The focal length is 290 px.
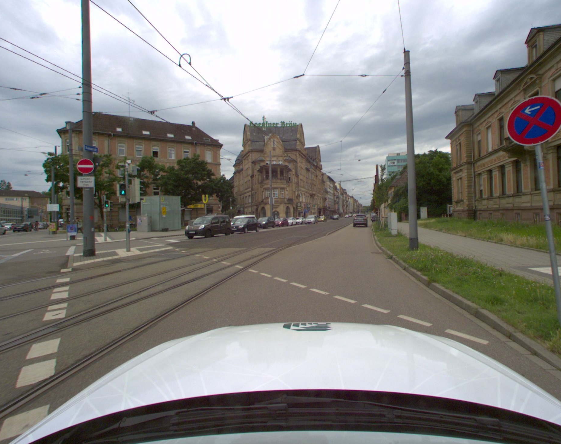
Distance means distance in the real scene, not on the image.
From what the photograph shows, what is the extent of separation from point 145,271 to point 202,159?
51127 millimetres

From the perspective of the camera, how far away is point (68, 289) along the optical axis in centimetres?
684

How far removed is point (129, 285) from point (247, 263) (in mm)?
3466

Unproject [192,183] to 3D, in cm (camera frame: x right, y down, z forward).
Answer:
(-1439, -640, 4951)

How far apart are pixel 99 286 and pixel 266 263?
437 centimetres

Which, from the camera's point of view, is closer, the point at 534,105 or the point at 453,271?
the point at 534,105

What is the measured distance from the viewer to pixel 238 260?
33.5 feet

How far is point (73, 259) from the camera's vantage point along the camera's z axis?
11842mm

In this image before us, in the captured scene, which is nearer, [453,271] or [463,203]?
[453,271]

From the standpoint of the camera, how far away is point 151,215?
3507 cm

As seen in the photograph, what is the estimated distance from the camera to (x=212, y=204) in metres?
57.6

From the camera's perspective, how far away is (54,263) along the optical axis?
11.0 meters

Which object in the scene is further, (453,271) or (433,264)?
(433,264)

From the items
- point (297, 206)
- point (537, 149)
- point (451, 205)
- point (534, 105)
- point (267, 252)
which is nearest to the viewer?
point (534, 105)

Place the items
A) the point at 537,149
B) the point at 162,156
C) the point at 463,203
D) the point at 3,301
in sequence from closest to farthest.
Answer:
1. the point at 3,301
2. the point at 537,149
3. the point at 463,203
4. the point at 162,156

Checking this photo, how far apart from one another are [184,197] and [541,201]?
4362 centimetres

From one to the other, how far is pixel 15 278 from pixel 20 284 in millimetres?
1105

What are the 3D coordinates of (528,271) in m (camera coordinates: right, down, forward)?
(5.70, 1.13, 6.37)

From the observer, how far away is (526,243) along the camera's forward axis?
10109 mm

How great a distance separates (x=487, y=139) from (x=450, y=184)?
59.7 ft

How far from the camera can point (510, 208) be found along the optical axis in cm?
2257

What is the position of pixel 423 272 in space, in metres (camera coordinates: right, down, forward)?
(3.35, 1.17, 6.68)

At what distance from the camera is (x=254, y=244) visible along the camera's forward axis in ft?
51.7
